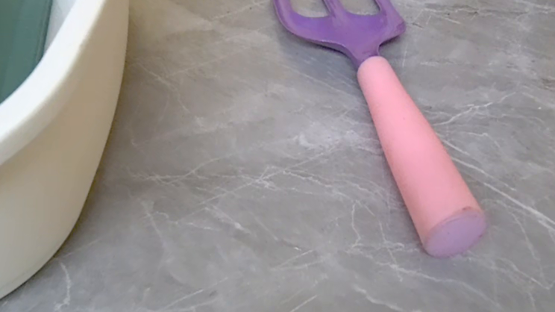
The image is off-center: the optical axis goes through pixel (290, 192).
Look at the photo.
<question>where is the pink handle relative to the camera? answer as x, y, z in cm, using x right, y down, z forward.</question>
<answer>[5.2, 0.6, 19.1]</answer>
